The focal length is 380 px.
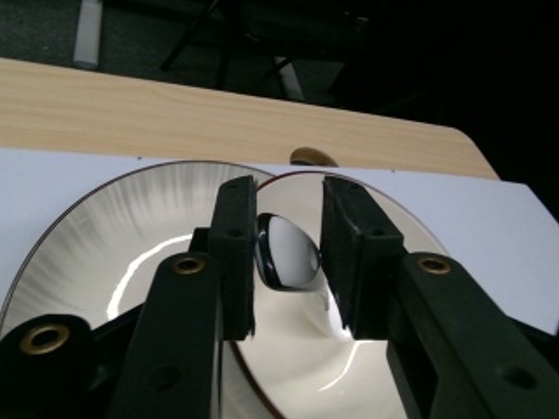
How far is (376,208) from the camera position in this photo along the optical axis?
3.79 inches

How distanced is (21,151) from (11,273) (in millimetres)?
75

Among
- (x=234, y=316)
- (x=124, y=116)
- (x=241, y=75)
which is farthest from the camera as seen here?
(x=241, y=75)

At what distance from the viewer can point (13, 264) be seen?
168 millimetres

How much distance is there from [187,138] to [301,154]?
9.8cm

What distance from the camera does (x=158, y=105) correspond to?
295mm

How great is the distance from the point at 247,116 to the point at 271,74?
1.21 meters

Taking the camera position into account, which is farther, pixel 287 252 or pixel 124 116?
pixel 124 116

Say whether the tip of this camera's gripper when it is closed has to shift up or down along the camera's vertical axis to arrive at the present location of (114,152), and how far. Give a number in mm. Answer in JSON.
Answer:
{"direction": "up", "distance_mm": 41}

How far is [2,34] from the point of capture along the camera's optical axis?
1100mm

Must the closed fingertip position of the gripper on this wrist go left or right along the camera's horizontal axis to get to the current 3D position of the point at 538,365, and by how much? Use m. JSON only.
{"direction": "right", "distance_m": 0.031}

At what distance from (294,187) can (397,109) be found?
1.26m

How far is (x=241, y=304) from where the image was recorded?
83 millimetres

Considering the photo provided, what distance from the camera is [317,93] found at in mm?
1457

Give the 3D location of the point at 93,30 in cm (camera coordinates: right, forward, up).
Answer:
(-61.8, 122.6, 59.5)

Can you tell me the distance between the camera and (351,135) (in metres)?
0.38

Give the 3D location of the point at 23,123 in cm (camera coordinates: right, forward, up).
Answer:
(-16.5, 23.7, 5.6)

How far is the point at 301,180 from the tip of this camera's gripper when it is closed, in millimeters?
55

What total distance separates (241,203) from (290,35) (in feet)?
2.94

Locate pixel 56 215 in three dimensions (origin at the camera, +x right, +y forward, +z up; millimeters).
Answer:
(-115, 190, -3)

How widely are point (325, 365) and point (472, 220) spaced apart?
0.21m

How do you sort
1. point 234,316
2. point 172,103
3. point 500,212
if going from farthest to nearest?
1. point 500,212
2. point 172,103
3. point 234,316

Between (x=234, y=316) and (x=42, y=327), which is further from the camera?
(x=234, y=316)

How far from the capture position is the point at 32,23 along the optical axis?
1.17 meters

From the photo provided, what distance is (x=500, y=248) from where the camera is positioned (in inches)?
12.70

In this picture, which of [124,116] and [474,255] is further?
[474,255]

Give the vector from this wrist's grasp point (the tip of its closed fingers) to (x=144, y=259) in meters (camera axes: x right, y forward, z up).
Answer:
(-0.073, 0.074, -0.023)
